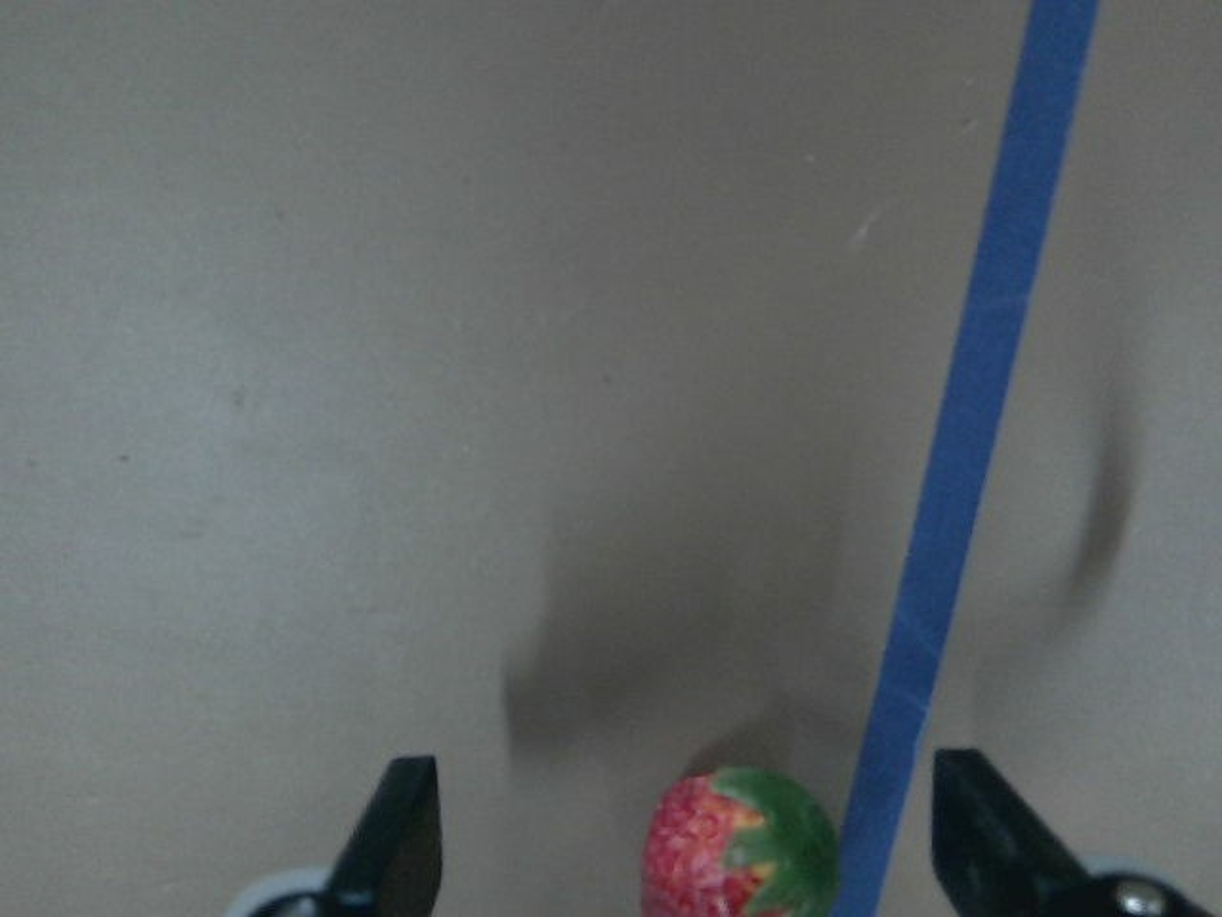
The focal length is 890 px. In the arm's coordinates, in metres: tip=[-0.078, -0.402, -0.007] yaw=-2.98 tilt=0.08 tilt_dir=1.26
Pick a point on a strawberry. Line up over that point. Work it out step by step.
Strawberry: at (739, 845)
Where the gripper would land: (681, 780)
Error right in the image ≈ 0.009 m
Error up in the image ≈ -0.002 m
Image right, in the arm's axes = (cos(yaw), sin(yaw)) = (cos(-2.98), sin(-2.98)) = (-0.987, -0.161)
Image up, in the arm's axes = (-sin(yaw), cos(yaw)) = (0.161, -0.987)
Move = error right × image right + error up × image up = 0.009 × (-0.987, -0.161) + (-0.002) × (0.161, -0.987) = (-0.009, 0.001) m
Target = tip + move = (-0.078, -0.402) + (-0.009, 0.001) = (-0.087, -0.401) m
Length of the move = √((-0.009)² + 0.001²) = 0.009 m
Lined up already (within 0.02 m)? 0.009 < 0.02, so yes
